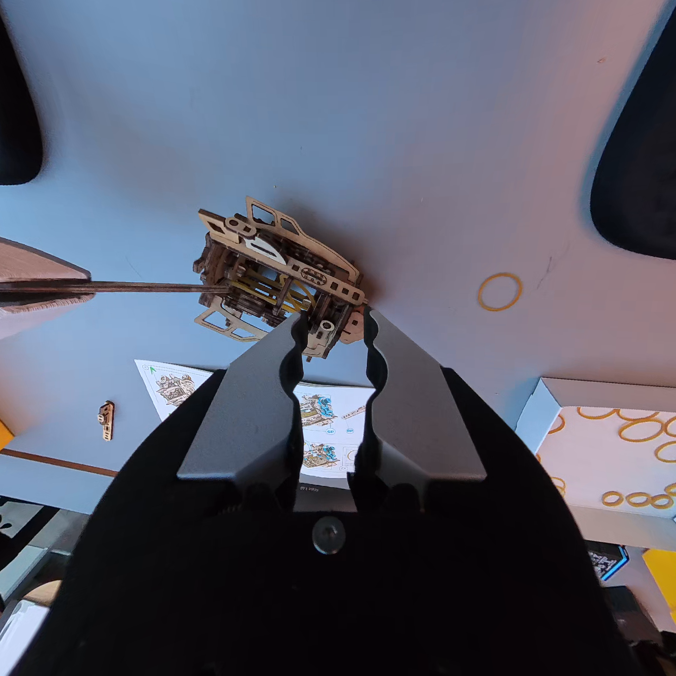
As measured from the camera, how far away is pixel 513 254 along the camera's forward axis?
0.182 m

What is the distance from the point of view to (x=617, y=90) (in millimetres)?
136

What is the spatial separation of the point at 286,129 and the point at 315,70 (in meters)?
0.031

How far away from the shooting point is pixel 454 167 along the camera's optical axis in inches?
6.40

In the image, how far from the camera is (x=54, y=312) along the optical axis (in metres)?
0.113

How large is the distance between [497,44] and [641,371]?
0.235m

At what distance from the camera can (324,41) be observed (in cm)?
14.3

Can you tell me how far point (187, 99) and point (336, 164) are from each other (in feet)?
0.303

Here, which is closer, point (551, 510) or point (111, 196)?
point (551, 510)

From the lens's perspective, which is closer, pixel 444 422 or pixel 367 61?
pixel 444 422

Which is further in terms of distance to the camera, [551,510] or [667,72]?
[667,72]

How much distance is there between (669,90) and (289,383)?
0.665 ft

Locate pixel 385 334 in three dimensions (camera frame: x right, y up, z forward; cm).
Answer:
(1.8, 0.1, 11.2)

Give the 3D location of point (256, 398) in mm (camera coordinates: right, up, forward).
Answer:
(-24, -18, 83)

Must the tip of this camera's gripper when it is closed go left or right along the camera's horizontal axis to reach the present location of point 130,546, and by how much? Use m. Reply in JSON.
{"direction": "left", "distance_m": 0.038}

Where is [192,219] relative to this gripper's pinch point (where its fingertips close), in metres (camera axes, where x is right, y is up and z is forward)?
(-0.103, 0.070, 0.049)

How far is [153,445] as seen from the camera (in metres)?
0.070

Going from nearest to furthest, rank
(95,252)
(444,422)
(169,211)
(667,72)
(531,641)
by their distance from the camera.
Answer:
1. (531,641)
2. (444,422)
3. (667,72)
4. (169,211)
5. (95,252)

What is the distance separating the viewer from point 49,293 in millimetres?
110

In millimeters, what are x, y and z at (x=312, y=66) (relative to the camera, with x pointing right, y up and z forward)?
(-13, 142, 148)

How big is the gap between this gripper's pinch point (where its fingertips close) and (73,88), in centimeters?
20.8

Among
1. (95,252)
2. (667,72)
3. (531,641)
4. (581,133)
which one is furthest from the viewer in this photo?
(95,252)

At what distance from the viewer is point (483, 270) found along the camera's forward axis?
0.190m

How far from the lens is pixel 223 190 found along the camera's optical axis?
188 millimetres

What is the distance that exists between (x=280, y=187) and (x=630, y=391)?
0.948 ft

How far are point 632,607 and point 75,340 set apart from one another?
72.5cm

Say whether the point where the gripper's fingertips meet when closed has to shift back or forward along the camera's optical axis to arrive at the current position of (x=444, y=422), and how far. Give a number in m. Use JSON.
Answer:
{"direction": "back", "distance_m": 0.077}
